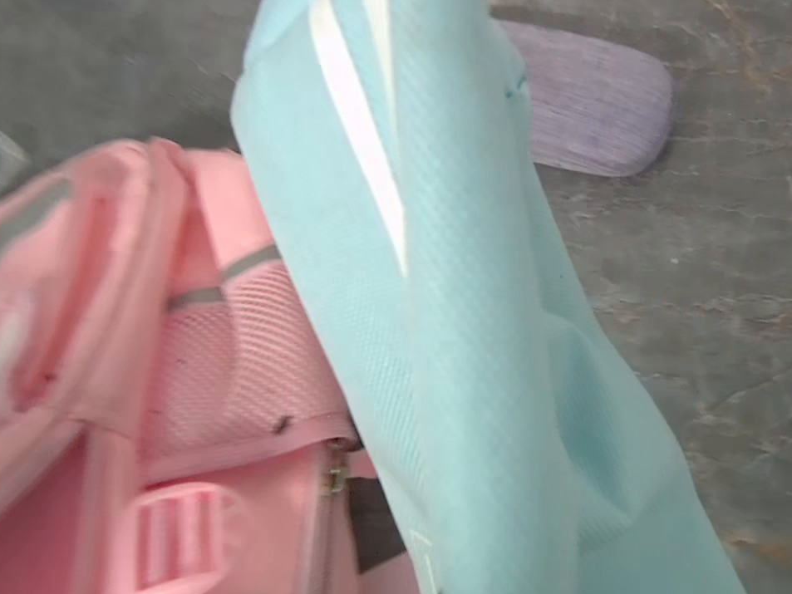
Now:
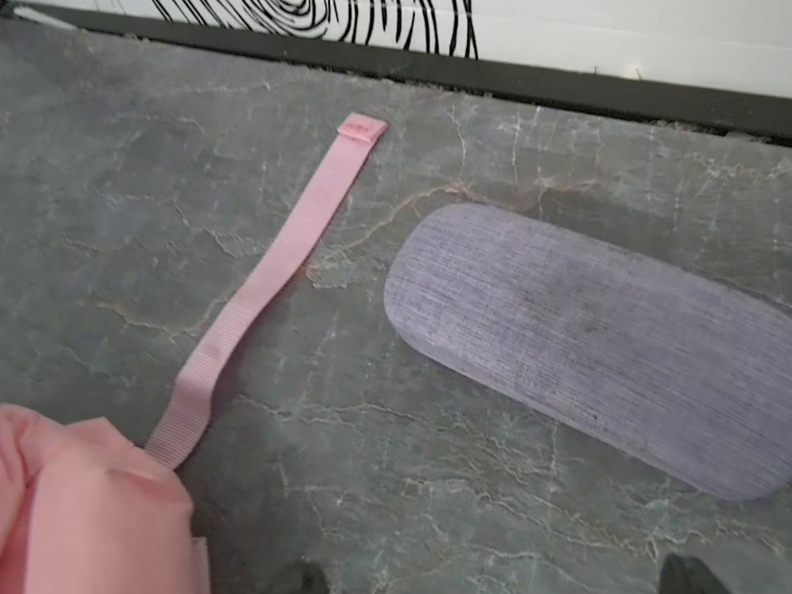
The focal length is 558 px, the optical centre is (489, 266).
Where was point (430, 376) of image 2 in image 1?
hidden
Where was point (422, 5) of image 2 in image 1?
out of view
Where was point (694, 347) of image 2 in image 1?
[591, 80]
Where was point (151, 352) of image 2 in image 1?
hidden
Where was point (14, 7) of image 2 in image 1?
out of view
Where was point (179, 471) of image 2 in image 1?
hidden
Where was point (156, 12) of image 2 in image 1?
out of view
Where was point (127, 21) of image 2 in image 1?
out of view
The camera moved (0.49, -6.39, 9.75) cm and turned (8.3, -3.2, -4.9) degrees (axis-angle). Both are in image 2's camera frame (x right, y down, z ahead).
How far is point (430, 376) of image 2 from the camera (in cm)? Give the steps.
Same point in image 1: hidden, so can't triangulate
Depth ~ 23.8 cm
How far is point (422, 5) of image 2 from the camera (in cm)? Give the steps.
Same point in image 1: out of view, so can't triangulate
Depth ~ 33.8 cm
